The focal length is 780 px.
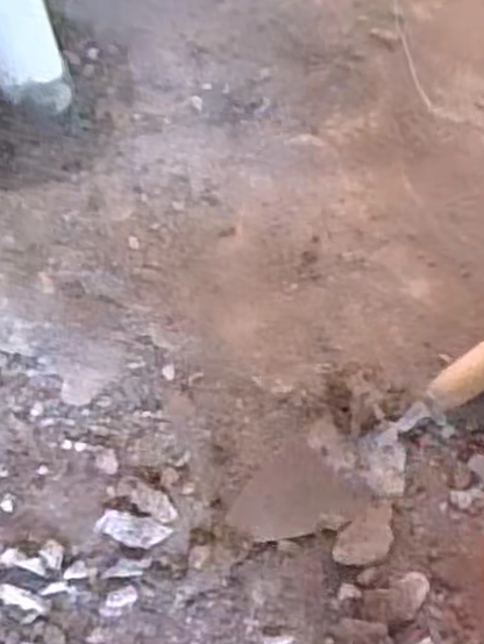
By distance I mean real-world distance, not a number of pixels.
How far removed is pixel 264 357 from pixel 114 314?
0.126 m

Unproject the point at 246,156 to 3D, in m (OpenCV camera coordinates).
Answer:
(0.004, -0.155, 0.730)

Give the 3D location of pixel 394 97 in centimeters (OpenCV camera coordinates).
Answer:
(15.1, -22.2, 76.4)

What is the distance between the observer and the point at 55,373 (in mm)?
611

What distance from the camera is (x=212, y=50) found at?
0.805 m

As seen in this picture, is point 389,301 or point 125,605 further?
point 389,301

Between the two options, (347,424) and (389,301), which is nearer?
(347,424)

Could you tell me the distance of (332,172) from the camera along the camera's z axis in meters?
0.722

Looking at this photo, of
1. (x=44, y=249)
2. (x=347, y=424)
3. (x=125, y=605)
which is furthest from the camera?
(x=44, y=249)

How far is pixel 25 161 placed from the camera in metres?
0.690

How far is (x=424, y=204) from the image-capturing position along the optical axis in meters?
0.698

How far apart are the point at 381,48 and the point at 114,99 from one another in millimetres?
277

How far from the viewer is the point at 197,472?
584 mm

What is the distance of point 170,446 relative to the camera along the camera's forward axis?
59.3cm

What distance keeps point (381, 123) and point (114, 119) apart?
255 mm

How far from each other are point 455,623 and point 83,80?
576mm

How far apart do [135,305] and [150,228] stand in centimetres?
8.3

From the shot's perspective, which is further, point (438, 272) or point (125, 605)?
point (438, 272)

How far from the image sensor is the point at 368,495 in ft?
1.906

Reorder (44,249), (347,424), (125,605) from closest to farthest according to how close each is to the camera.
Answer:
(125,605), (347,424), (44,249)

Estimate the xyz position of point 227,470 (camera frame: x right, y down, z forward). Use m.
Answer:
(-0.011, 0.111, 0.583)

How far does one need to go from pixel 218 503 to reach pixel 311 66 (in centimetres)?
45.7

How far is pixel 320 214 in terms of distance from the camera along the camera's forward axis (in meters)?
0.699
